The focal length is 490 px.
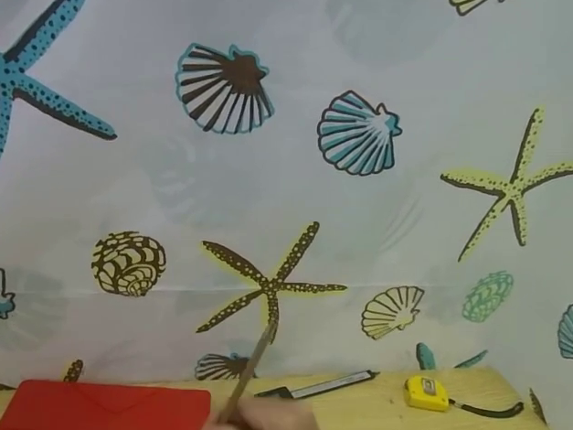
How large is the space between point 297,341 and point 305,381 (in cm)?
8.8

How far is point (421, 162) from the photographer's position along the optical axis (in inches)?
22.49

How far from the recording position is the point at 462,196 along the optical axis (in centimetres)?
61.2

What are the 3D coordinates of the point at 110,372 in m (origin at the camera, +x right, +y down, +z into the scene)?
(-0.238, 0.235, 0.629)

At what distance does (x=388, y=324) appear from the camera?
0.70 meters

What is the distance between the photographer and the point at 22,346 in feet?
1.88

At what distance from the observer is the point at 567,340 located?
661 millimetres

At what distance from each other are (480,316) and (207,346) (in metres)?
0.41

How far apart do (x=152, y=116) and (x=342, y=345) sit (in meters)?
0.45

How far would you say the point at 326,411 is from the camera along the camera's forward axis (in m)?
0.67

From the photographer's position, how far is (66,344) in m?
0.58

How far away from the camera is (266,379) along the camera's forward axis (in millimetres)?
697

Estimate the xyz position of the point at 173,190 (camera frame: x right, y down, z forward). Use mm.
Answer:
(-120, -28, 509)

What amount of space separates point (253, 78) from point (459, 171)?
279mm

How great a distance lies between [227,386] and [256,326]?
0.11m

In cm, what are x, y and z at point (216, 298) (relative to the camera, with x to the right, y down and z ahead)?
(-8.9, 11.7, 60.2)

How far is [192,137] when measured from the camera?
485 millimetres
